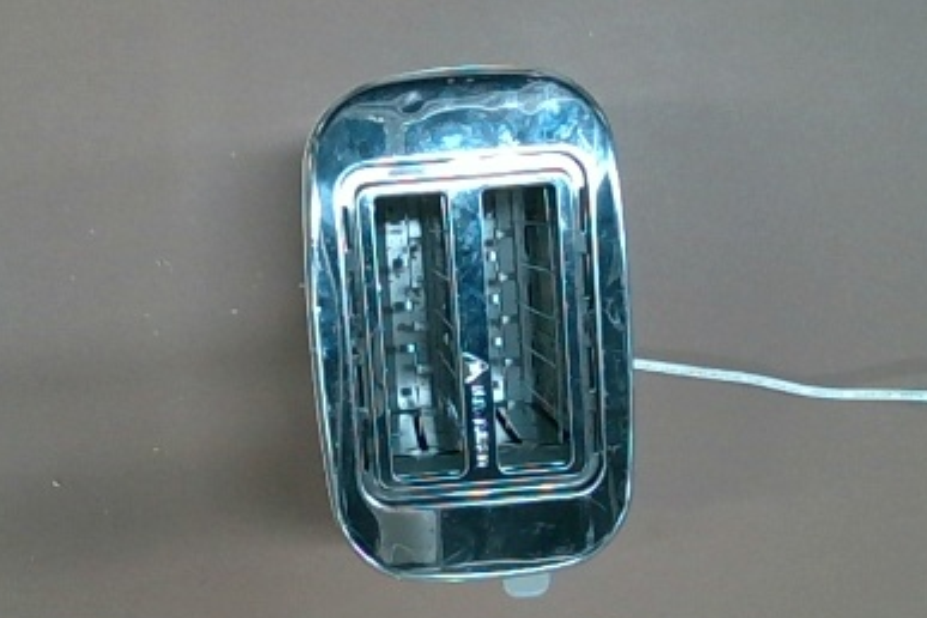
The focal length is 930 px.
Looking at the silver two-slot toaster, how wide is it, in cm? 15.3 centimeters
How big is the silver two-slot toaster along its longest side, in cm? 24.6 centimeters
Give me the depth of the silver two-slot toaster. In cm, please. 44.3 centimeters
